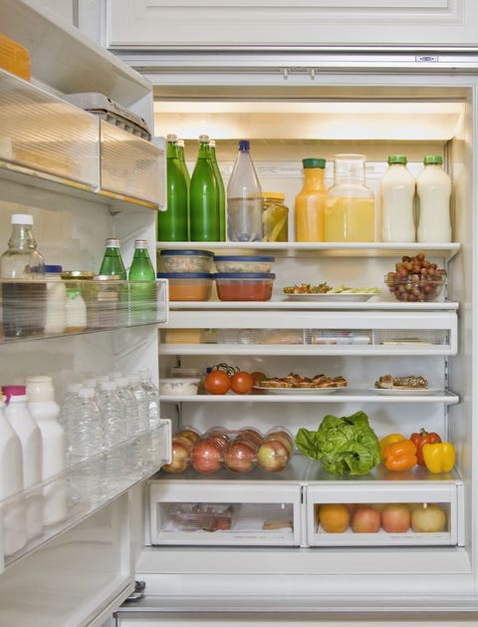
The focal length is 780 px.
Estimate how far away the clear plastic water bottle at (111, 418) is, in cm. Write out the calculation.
Edges: (107, 378), (116, 445)
True span ~ 13.0 cm
Span in pixels = sqrt((116 - 107)**2 + (445 - 378)**2) = 68 px
Depth = focal length * true span / span in pixels = 780 * 13.0 / 68 = 149.1 cm
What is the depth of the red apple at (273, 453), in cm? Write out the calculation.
Edges: (257, 456), (290, 456)
True span ~ 8.9 cm
Span in pixels = 290 - 257 = 33 px
Depth = focal length * true span / span in pixels = 780 * 8.9 / 33 = 210.4 cm
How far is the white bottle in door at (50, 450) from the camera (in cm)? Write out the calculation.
Edges: (41, 375), (59, 522)
True span ~ 23.5 cm
Span in pixels = sqrt((59 - 41)**2 + (522 - 375)**2) = 148 px
Depth = focal length * true span / span in pixels = 780 * 23.5 / 148 = 123.9 cm
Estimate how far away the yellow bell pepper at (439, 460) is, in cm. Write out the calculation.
Edges: (423, 457), (456, 457)
True span ~ 9.0 cm
Span in pixels = 456 - 423 = 33 px
Depth = focal length * true span / span in pixels = 780 * 9.0 / 33 = 212.7 cm
